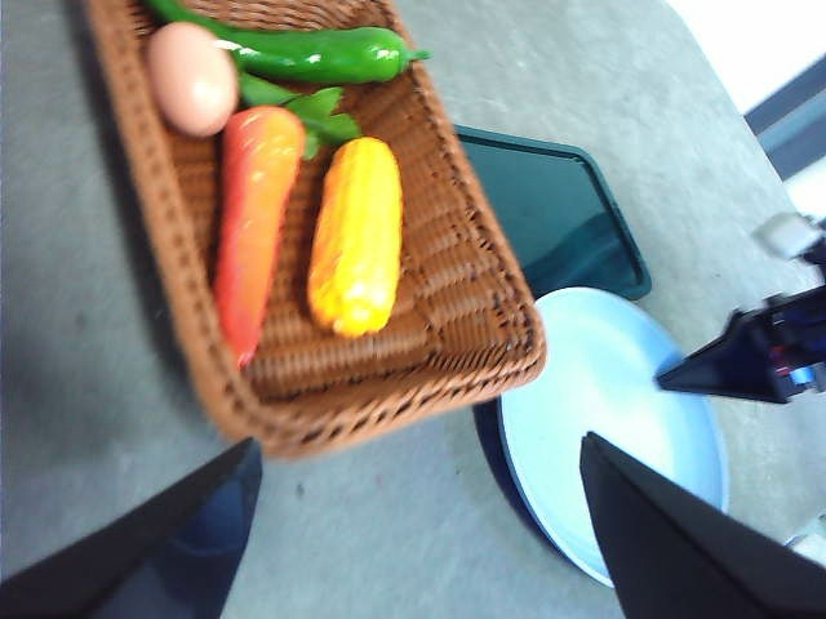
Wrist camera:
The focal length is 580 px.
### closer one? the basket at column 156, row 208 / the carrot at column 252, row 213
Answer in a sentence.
Of the basket at column 156, row 208 and the carrot at column 252, row 213, the camera is closer to the basket.

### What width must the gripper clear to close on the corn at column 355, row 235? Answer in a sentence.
The corn at column 355, row 235 measures 0.047 m across.

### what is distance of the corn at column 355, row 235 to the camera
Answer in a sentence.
The z-distance from the camera to the corn at column 355, row 235 is 0.301 m.

